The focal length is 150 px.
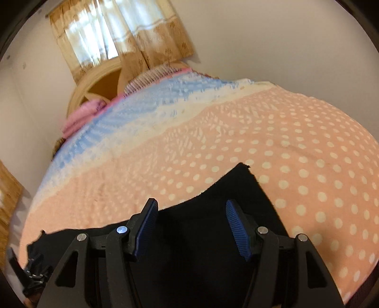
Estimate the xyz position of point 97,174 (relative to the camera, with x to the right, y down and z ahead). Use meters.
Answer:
(-0.277, 0.033, 0.367)

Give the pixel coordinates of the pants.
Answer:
[213, 213]

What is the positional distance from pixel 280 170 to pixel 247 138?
0.257ft

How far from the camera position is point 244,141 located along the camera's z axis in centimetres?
19.8

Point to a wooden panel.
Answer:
(7, 194)

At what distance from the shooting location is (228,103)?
32.7cm

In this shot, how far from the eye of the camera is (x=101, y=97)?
1.443 meters

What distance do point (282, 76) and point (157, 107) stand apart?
114.6cm

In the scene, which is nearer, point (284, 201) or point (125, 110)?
point (284, 201)

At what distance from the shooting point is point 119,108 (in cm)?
90.9

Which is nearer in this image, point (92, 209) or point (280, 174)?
point (280, 174)

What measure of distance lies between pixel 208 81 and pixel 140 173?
1.995 feet

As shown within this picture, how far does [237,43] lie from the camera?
1.118m

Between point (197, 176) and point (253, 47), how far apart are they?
1.493 m

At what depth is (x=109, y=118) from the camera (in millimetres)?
825

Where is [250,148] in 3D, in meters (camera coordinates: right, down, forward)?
(0.078, -0.019, 0.181)

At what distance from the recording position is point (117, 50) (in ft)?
3.727

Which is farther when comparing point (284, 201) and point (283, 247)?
point (284, 201)

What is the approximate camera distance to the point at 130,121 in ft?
1.934
